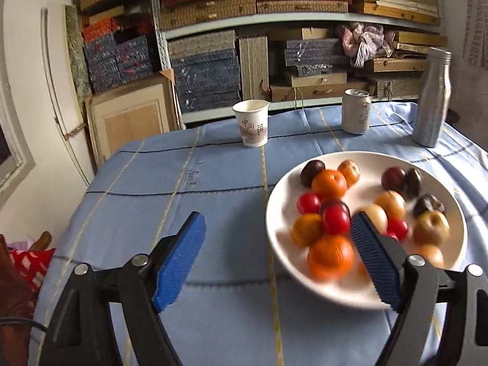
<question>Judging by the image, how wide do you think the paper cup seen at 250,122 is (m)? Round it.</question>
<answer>Looks like 0.06 m.</answer>
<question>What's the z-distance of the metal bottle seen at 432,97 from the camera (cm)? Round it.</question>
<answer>That's 36 cm.</answer>
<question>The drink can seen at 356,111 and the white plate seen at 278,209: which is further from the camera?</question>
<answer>I think the drink can.</answer>
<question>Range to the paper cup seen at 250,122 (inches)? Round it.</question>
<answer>I'd estimate 17 in.</answer>
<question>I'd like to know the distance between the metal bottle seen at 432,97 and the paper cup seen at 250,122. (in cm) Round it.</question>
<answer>That's roughly 37 cm.</answer>
